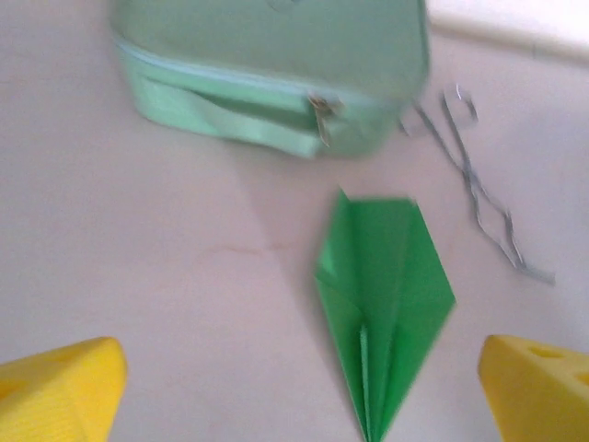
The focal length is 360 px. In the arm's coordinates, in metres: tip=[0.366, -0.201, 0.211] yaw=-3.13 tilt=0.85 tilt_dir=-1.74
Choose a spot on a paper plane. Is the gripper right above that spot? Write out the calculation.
Paper plane: pixel (386, 305)
Spot straight below the gripper: (248, 364)
Offset right in the picture: about 0.102 m
Offset up in the picture: about 0.041 m
Picture right, in the arm's axes = (cos(yaw), sin(yaw)) = (cos(-3.13), sin(-3.13)) = (-1.000, -0.012)
Picture up, in the arm's axes = (-sin(yaw), cos(yaw)) = (0.012, -1.000)
Move = offset right * picture right + offset up * picture up = 0.102 * (-1.000, -0.012) + 0.041 * (0.012, -1.000) = (-0.102, -0.042) m
New position = tip + move = (0.366, -0.201) + (-0.102, -0.042) = (0.264, -0.243) m
Distance to move = sqrt((-0.102)^2 + (-0.042)^2) = 0.110 m
Lined up (within 0.02 m)? 0.110 >= 0.02, so no
